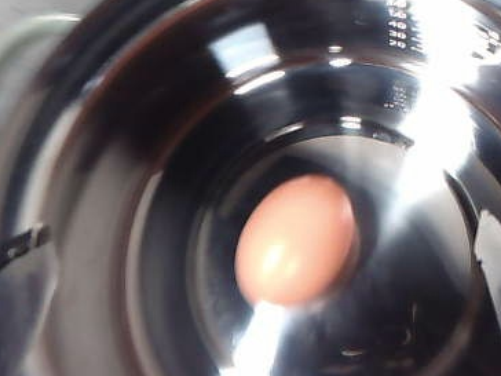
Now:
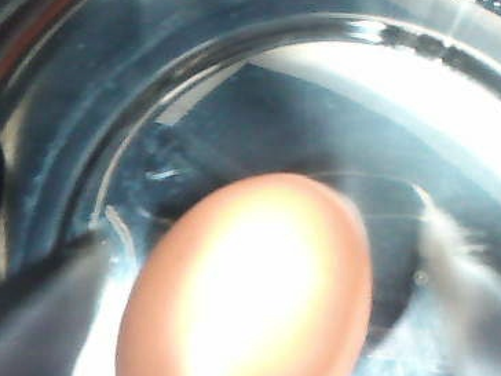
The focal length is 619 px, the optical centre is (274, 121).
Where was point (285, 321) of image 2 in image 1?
[307, 218]
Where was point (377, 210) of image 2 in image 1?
[355, 213]
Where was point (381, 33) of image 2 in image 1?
[360, 126]
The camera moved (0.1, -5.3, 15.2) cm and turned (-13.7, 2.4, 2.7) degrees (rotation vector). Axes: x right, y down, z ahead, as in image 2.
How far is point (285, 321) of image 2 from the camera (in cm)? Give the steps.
Match in image 1: (307, 218)
Lens distortion: small
Without the rotation = (307, 218) rotated by (13.7, -2.4, -2.7) degrees = (282, 68)
Parallax in y = 68 - 321 = -253 px
Pixels from centre = 68 - 121 = -53 px
Depth = (focal length × move down - pixels from centre × move ahead) / parallax = (619 × (-5.3) - (-53) × 15.2) / (-253) = (-3280.7 - (-805.6)) / (-253) = -2475.1 / (-253) = 9.8 cm
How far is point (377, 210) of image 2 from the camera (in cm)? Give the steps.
Match in image 1: (355, 213)
Lens distortion: small
Without the rotation = (355, 213) rotated by (13.7, -2.4, -2.7) degrees = (329, 61)
Parallax in y = 61 - 210 = -149 px
Pixels from centre = 61 - 121 = -60 px
Depth = (focal length × move down - pixels from centre × move ahead) / parallax = (619 × (-5.3) - (-60) × 15.2) / (-149) = (-3280.7 - (-912)) / (-149) = -2368.7 / (-149) = 15.9 cm
